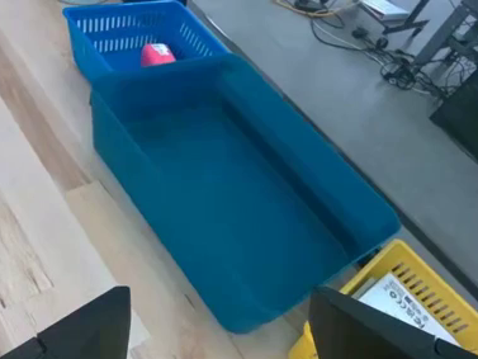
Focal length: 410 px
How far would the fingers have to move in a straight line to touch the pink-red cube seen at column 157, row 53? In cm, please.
Around 40.8 centimetres to the pink-red cube seen at column 157, row 53.

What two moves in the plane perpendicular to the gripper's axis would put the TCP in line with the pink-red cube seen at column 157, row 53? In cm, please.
The in-plane displacement from the gripper axis to the pink-red cube seen at column 157, row 53 amounts to 3.9 centimetres to the left and 7.8 centimetres up.

